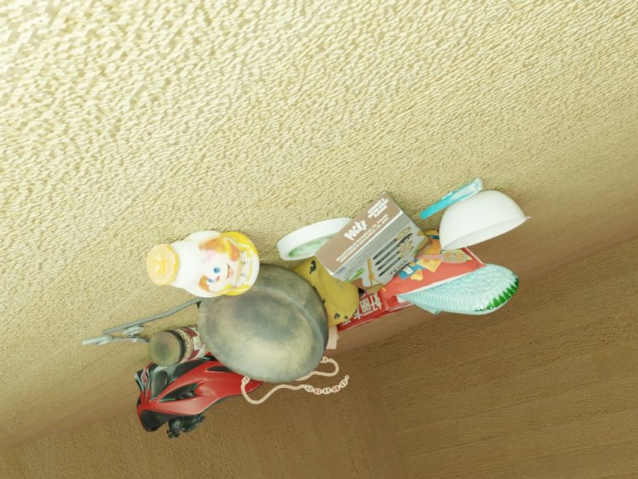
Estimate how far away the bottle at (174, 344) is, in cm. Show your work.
Edge pixels: (148, 353), (201, 339)
Physical span across the view: about 8.7 cm
Span in the image = sqrt((201 - 148)^2 + (353 - 339)^2) = 55 px
Focal length: about 690 px
Distance from the camera = focal length * physical span / span in the image = 690 * 8.7 / 55 = 109.1 cm
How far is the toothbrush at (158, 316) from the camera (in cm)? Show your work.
Edge pixels: (103, 334), (200, 300)
Physical span across the view: about 14.2 cm
Span in the image = sqrt((200 - 103)^2 + (334 - 300)^2) = 103 px
Distance from the camera = focal length * physical span / span in the image = 690 * 14.2 / 103 = 95.1 cm
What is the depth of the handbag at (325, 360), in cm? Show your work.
Edge pixels: (241, 393), (338, 337)
Physical span across the view: about 19.9 cm
Span in the image = sqrt((338 - 241)^2 + (393 - 337)^2) = 112 px
Distance from the camera = focal length * physical span / span in the image = 690 * 19.9 / 112 = 122.6 cm
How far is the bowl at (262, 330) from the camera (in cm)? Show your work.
Edge pixels: (196, 323), (328, 323)
Physical span across the view: about 16.4 cm
Span in the image = 328 - 196 = 132 px
Distance from the camera = focal length * physical span / span in the image = 690 * 16.4 / 132 = 85.7 cm
